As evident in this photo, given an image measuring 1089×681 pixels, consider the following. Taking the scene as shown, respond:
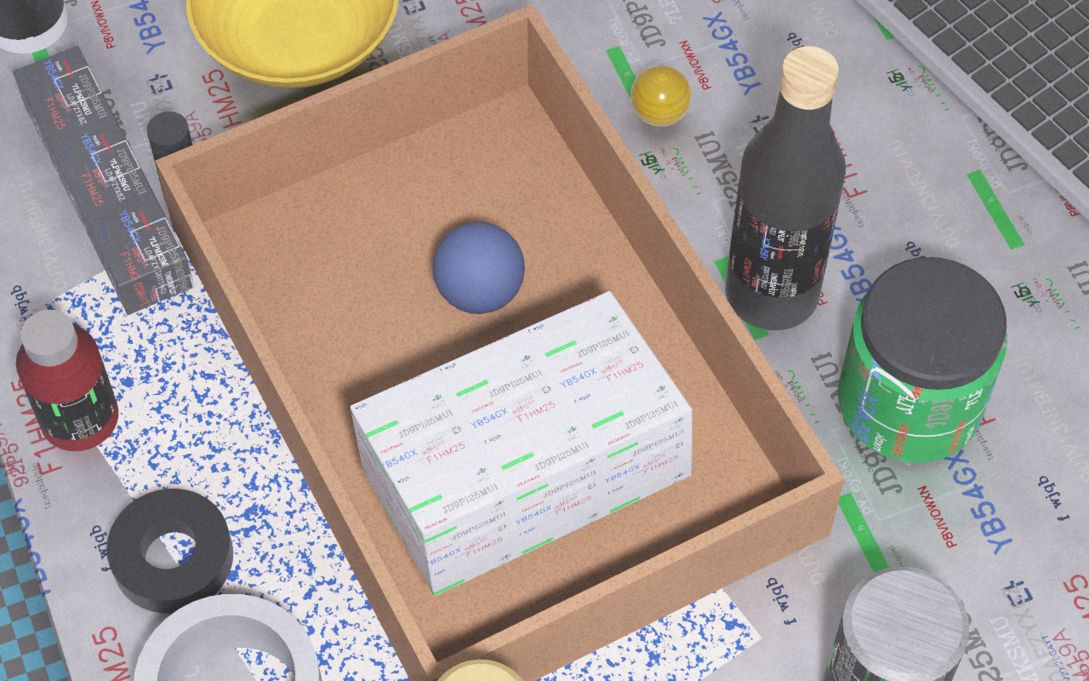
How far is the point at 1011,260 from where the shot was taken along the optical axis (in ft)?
4.69

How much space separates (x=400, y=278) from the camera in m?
1.42

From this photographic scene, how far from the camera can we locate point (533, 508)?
1.23m

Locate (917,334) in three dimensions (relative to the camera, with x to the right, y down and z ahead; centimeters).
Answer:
(21.2, -0.4, 128.3)

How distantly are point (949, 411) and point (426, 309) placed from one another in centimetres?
33.1

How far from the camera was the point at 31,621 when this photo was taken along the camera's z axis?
227.7 cm

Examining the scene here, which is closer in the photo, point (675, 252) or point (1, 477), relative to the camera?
point (675, 252)

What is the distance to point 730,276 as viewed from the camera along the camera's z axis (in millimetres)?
1391

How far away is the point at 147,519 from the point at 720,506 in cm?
33.7

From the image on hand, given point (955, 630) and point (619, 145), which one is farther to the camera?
point (619, 145)

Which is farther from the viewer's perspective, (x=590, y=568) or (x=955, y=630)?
(x=590, y=568)

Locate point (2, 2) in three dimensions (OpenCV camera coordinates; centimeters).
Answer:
(-35.1, -21.9, 146.3)

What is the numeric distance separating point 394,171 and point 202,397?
199 millimetres

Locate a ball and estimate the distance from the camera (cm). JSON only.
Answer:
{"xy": [661, 95], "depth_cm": 144.9}

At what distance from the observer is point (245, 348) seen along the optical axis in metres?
1.35

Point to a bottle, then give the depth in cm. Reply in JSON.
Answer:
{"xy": [788, 200], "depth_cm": 128.1}

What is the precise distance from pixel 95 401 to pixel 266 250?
0.16 meters

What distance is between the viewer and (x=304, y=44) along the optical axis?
1509 millimetres

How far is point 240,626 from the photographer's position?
1270mm
